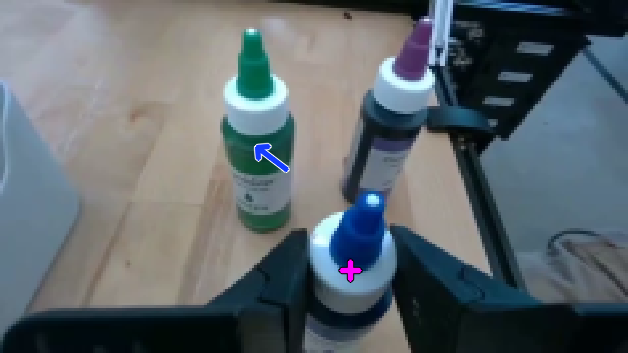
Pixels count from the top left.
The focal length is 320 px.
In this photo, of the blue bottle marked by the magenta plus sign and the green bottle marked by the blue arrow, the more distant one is the green bottle.
